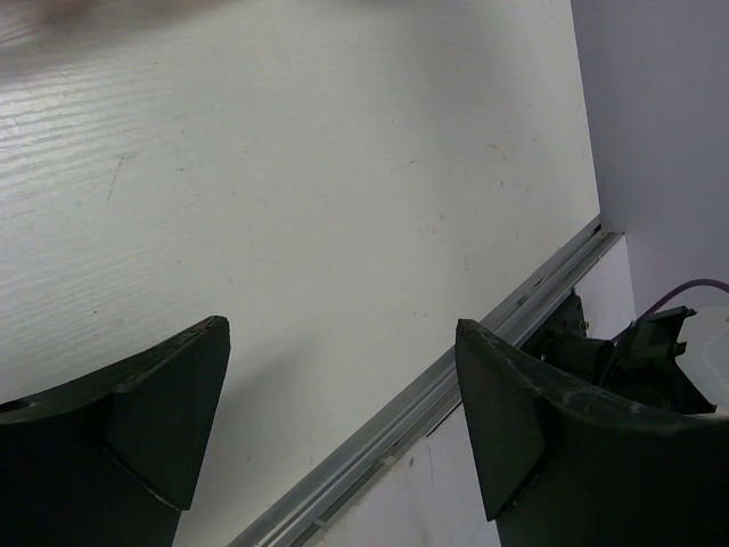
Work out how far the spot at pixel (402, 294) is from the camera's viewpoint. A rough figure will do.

It's 33 centimetres away.

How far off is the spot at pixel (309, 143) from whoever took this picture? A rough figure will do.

It's 27 centimetres away.

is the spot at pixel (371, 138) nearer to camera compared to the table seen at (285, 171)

no

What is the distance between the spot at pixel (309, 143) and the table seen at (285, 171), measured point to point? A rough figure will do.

Roughly 3 centimetres in a straight line.

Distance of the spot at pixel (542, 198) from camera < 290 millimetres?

no

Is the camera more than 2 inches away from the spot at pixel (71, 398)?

yes

